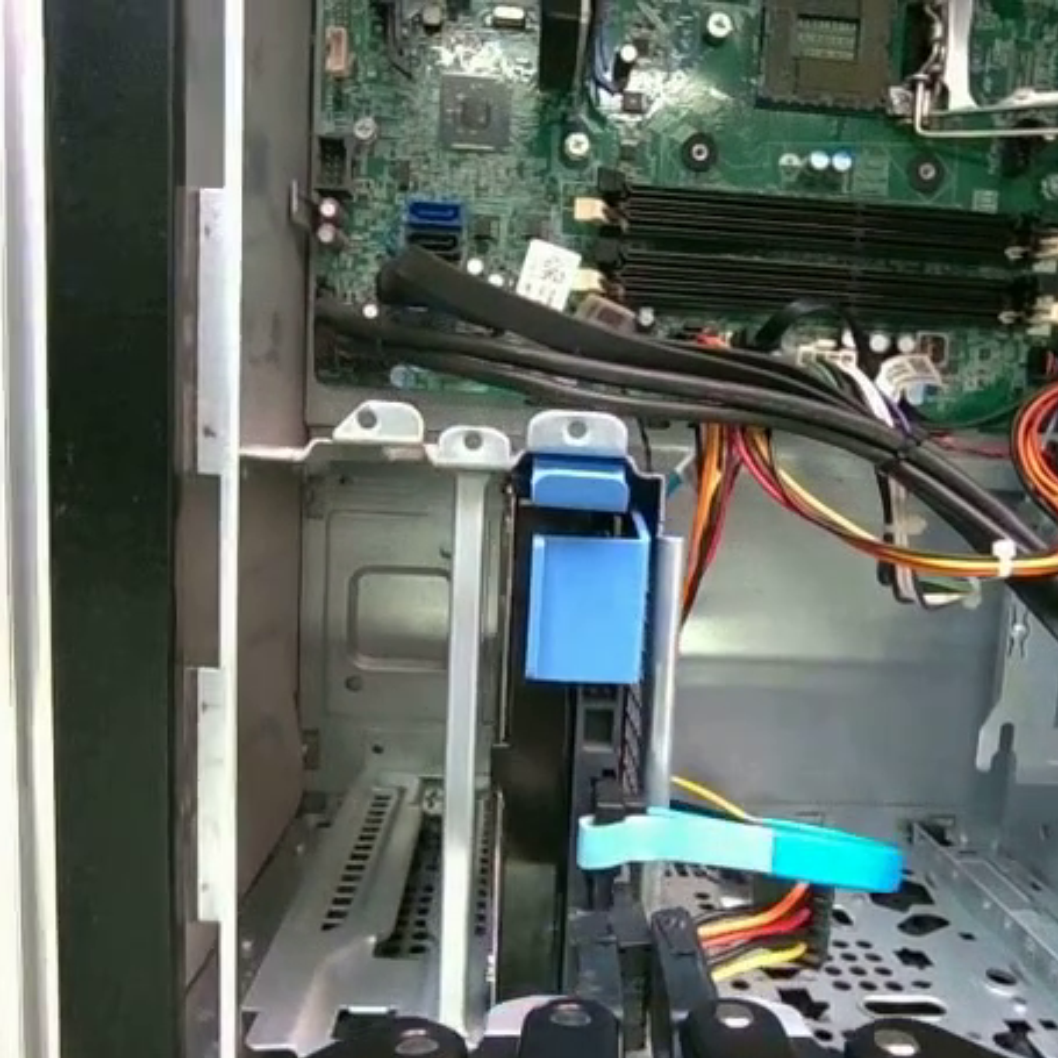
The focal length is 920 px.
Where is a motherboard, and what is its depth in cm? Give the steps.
Location: (728, 163)
Edges: (317, 88), (1051, 233)
Size in the image = √((1051 − 317)² + (233 − 88)²) = 748 px
True size ≈ 23.6 cm
Distance from the camera = focal length × true size / size in the image = 920 × 23.6 / 748 = 29.0 cm
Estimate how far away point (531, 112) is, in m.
0.29
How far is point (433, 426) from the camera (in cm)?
30.4
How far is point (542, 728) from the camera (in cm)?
17.1
